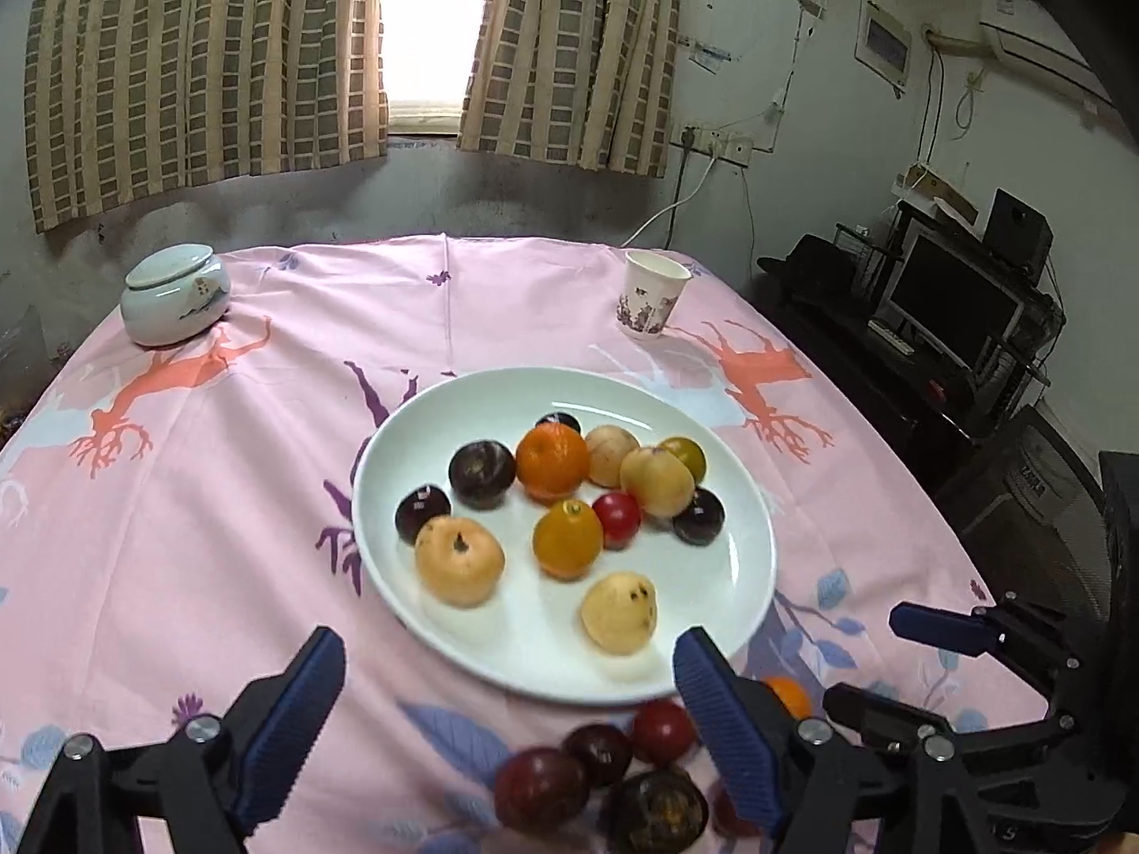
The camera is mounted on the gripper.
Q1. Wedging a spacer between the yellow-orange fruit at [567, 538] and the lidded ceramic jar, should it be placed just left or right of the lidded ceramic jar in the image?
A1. right

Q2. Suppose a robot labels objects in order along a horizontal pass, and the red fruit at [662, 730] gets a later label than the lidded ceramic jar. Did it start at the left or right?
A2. left

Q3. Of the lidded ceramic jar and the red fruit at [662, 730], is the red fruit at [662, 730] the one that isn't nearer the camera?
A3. no

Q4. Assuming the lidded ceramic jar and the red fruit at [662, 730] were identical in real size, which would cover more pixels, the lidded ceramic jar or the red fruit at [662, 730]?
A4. the red fruit

